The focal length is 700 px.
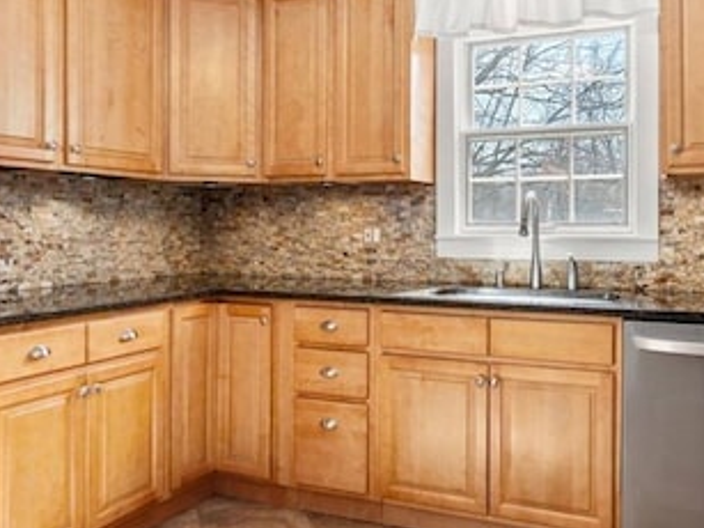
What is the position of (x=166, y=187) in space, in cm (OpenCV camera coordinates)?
(-99, -42, 390)

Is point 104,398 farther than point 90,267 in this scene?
No

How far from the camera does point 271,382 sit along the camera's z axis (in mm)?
3279

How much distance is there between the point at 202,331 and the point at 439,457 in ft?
3.97

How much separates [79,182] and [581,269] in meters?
2.37

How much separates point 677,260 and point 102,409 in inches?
95.3

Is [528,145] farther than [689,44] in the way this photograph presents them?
Yes

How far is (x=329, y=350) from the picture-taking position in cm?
314

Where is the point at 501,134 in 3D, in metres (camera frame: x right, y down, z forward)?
(0.74, -0.64, 3.37)

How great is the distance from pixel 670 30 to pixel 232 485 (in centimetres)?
281

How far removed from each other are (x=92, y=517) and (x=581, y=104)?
2.67 metres

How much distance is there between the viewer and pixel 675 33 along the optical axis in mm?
2627

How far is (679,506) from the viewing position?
2440 millimetres

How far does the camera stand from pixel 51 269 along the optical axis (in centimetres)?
330

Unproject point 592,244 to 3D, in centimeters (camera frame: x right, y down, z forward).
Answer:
(110, -9, 311)

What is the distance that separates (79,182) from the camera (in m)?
3.42

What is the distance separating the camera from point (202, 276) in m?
4.02

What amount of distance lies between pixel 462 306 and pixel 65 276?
1.83 metres

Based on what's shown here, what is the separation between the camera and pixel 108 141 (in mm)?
3142

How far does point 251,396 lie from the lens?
3335 mm

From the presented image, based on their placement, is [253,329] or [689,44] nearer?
[689,44]
